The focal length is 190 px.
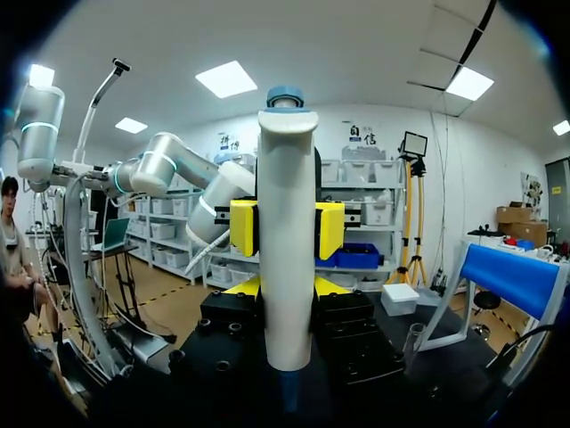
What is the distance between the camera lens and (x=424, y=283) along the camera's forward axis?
5.409 ft

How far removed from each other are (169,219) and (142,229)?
619 millimetres

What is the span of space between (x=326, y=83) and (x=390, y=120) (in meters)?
1.042

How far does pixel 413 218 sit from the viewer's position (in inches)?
79.51

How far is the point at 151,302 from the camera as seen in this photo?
1.506 metres

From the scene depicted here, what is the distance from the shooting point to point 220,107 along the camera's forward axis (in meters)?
2.475

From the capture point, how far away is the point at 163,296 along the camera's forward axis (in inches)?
68.03

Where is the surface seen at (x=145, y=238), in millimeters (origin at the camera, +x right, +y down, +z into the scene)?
(-2641, 555, 2692)

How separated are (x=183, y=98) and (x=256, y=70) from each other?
122.1cm

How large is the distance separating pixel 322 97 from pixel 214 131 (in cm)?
187.3

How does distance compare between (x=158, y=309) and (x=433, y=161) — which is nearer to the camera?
(x=158, y=309)

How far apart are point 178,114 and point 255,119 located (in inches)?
53.99

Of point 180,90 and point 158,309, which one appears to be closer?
point 158,309

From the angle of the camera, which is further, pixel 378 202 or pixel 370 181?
pixel 370 181

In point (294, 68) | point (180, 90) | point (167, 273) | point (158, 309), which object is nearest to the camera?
point (158, 309)

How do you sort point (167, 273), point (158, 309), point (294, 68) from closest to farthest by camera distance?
point (158, 309)
point (294, 68)
point (167, 273)

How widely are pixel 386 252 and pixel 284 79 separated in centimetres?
248.9

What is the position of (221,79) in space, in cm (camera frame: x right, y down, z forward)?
(-80.7, -153.1, 175.3)

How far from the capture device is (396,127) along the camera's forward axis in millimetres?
2132

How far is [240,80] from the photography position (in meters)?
1.825

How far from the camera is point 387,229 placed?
1.644 metres

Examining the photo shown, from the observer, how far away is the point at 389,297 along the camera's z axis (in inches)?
19.28

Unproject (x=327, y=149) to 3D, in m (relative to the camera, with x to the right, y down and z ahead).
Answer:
(0.508, -0.783, 2.379)
